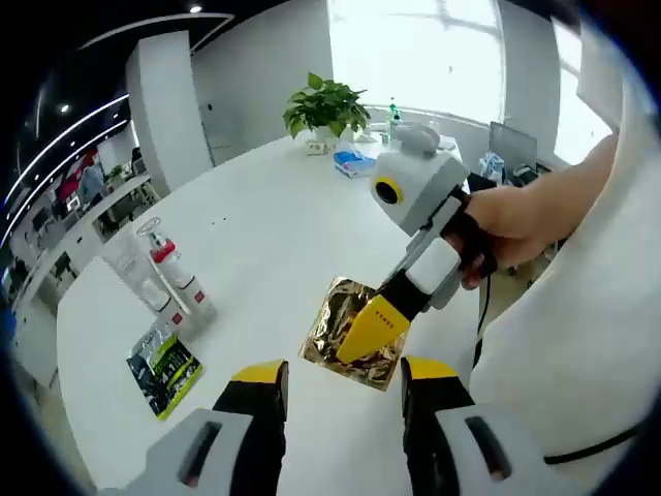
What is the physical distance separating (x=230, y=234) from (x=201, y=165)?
8.281 feet

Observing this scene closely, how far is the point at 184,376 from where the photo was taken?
0.675 feet

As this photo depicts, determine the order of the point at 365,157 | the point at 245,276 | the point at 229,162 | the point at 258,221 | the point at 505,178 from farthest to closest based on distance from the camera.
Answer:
the point at 505,178, the point at 229,162, the point at 365,157, the point at 258,221, the point at 245,276

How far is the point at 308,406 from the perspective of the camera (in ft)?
0.659

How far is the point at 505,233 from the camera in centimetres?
13.0

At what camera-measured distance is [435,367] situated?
0.086 metres

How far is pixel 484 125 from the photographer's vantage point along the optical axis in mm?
1372

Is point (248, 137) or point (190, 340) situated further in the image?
point (248, 137)

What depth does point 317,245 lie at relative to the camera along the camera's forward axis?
15.90 inches

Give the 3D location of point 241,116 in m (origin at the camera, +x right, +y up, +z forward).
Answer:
(-1.359, 2.002, 2.275)

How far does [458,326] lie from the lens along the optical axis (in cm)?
26.6

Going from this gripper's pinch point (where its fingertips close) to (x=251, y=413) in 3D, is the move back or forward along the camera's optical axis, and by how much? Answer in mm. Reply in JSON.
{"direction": "back", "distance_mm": 68}

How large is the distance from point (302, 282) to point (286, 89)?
262.8 cm

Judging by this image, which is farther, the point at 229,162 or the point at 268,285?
the point at 229,162

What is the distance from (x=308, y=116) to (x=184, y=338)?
90.9cm

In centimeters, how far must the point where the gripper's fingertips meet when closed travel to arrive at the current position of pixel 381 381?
4.1

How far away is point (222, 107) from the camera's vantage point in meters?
2.222

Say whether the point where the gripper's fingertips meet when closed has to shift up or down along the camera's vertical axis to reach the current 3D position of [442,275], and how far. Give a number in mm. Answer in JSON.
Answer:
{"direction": "up", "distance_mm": 43}

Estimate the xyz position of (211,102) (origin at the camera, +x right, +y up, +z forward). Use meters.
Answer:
(-1.939, 2.394, 2.183)

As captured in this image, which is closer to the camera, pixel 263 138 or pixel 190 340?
pixel 190 340

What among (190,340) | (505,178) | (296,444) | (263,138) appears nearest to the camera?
(296,444)

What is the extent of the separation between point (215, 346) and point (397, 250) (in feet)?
1.102

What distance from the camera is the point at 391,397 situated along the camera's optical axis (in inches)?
8.11

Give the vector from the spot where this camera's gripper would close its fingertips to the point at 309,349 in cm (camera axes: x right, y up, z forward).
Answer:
(-1.7, -0.6, 0.7)

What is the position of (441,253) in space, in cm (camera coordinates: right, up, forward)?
(5.9, 0.5, 11.8)

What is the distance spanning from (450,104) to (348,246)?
2.087 metres

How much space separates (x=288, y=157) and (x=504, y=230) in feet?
3.046
